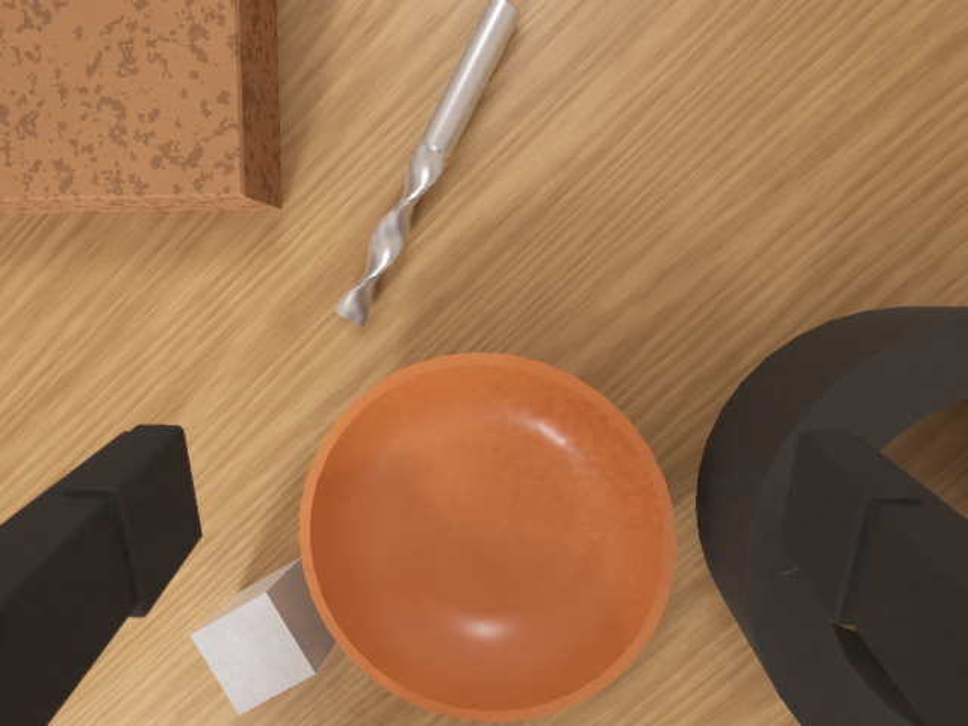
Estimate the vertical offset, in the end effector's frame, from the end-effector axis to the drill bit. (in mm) Up by 51 mm
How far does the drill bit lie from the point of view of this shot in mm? 174 mm
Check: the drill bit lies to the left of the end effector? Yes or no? Yes
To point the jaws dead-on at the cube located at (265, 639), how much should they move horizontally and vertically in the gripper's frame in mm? Left by 60 mm / down by 73 mm
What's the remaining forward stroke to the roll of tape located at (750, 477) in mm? 30 mm
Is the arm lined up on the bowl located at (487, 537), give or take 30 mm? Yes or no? No
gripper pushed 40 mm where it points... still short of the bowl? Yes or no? Yes
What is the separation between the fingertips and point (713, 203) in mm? 111 mm
